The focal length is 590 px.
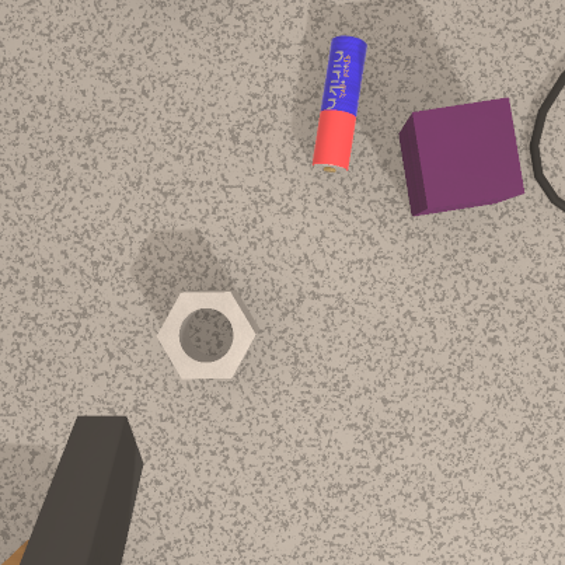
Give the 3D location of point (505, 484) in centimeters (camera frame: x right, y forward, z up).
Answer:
(8.9, 23.4, -8.0)

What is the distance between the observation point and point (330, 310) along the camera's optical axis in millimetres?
235

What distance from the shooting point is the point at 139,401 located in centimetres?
24.1

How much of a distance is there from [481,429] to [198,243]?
0.445 ft

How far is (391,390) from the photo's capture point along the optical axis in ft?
0.771

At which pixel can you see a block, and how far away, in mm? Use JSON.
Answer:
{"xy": [460, 157], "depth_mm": 197}

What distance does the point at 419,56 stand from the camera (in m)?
0.230

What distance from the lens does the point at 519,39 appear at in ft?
0.747

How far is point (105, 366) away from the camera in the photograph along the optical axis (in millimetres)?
241

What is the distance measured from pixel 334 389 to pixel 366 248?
0.058m

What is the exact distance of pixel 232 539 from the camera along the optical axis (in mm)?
240

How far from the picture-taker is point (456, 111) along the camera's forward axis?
19.7cm

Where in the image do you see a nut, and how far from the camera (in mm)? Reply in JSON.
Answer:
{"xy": [184, 345], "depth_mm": 226}

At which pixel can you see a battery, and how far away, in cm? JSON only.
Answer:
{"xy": [339, 104], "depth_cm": 21.8}

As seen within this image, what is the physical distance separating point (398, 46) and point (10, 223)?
172 millimetres

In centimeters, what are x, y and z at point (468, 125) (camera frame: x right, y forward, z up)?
(6.4, 19.7, 5.4)
